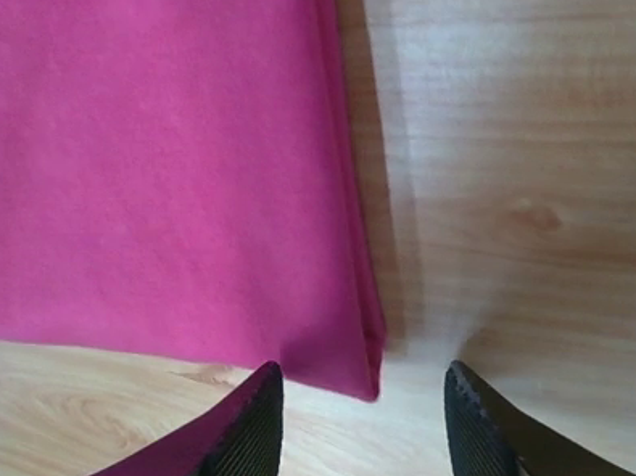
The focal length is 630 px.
sideways offset the pink cloth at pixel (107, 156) vs gripper
A. 0.060m right
B. 0.060m left
=> B. 0.060m left
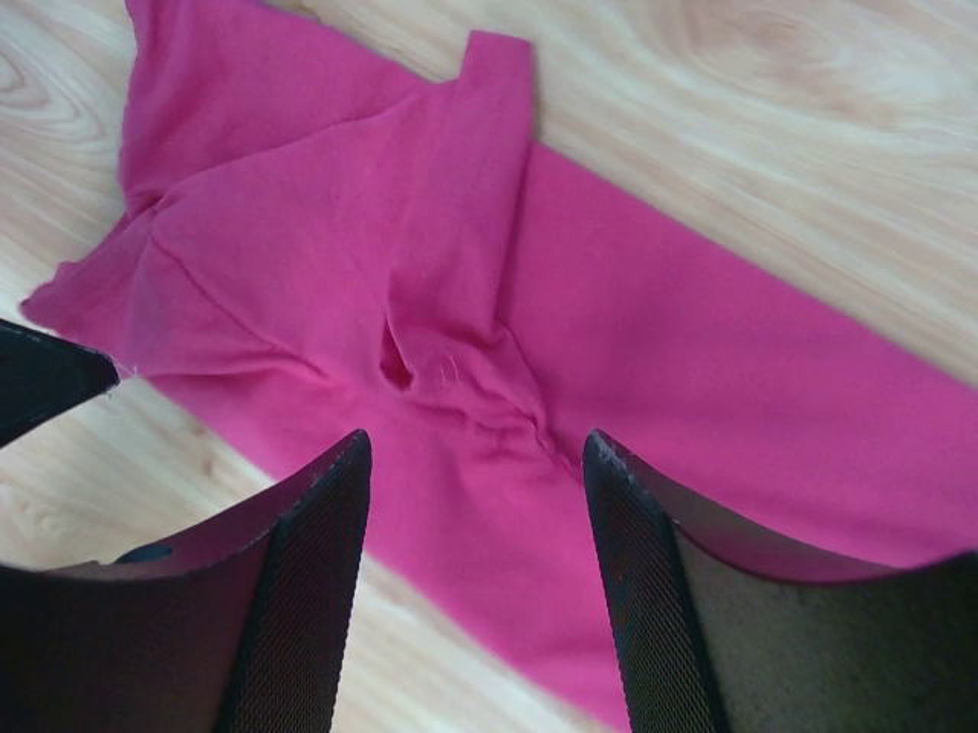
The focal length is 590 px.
sideways offset the pink cloth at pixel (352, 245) vs gripper
A. 0.055m right
B. 0.055m left
=> B. 0.055m left
